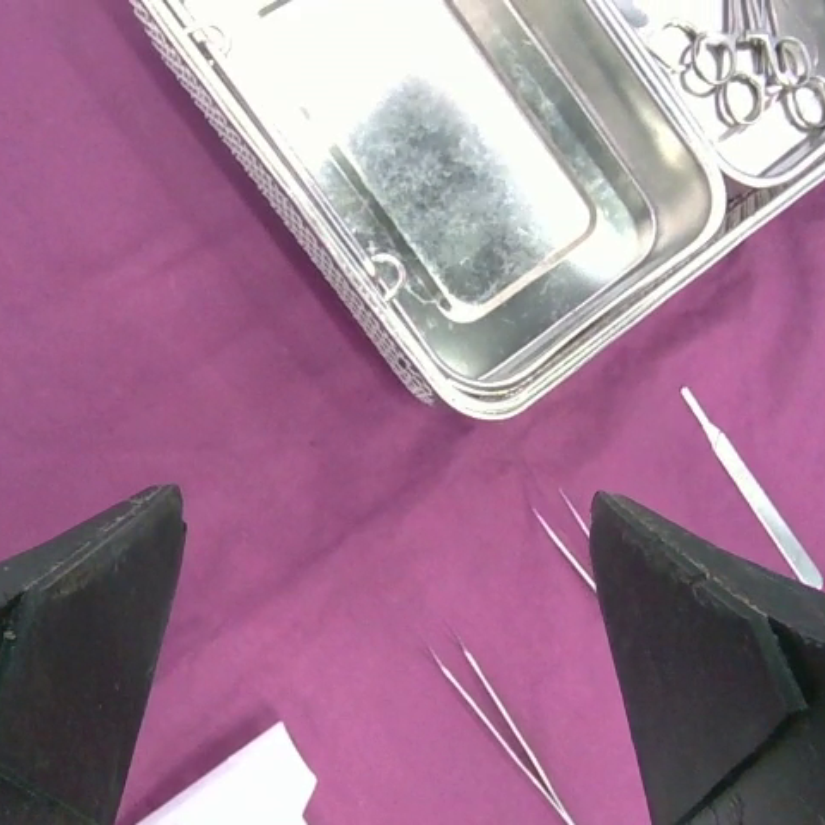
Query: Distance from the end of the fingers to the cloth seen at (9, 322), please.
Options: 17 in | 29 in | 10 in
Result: 10 in
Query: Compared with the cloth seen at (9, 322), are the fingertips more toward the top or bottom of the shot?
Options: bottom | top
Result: bottom
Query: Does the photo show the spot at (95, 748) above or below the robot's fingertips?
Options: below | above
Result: below
